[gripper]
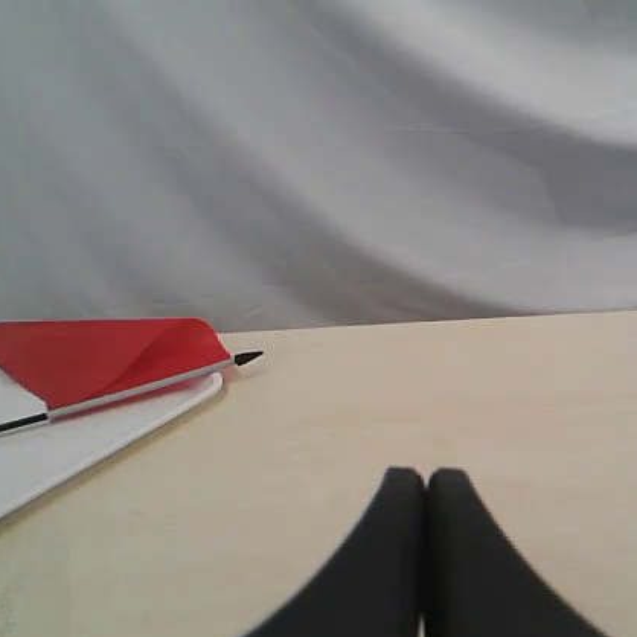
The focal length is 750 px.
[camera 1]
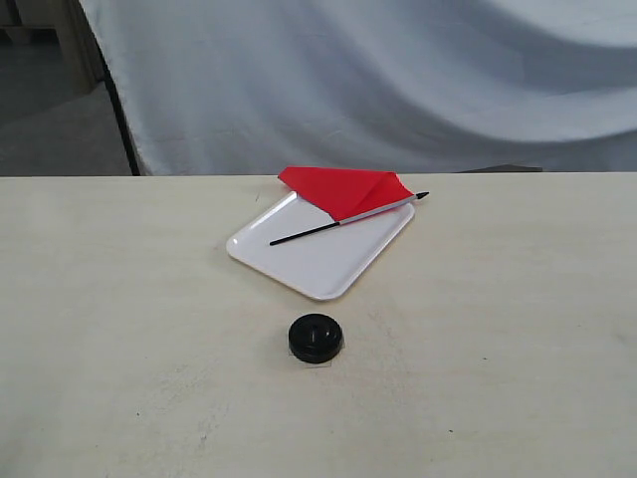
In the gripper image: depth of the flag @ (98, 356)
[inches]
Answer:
23.4 in.
